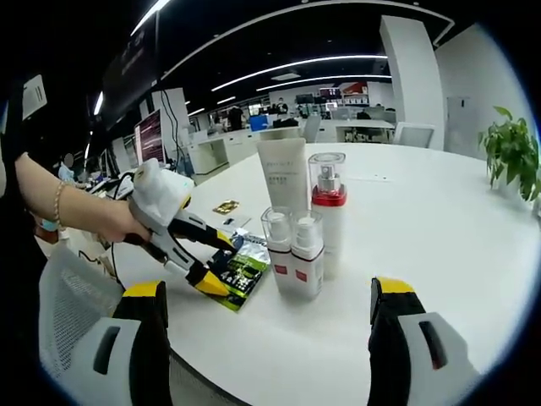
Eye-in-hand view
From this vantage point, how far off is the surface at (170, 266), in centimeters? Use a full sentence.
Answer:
The depth of the surface at (170, 266) is 19.1 centimeters.
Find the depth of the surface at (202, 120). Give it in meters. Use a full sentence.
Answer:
The surface at (202, 120) appears at a camera distance of 5.364 meters.
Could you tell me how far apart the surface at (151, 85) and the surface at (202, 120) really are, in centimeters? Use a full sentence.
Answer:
In the real scene, the surface at (151, 85) and the surface at (202, 120) are separated by 584.7 centimeters, point to point.
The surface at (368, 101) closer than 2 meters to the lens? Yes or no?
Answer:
no
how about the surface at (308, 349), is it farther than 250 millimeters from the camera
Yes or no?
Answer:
no
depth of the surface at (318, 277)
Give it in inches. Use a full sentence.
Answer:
In this image, the depth of the surface at (318, 277) is roughly 7.6 inches.
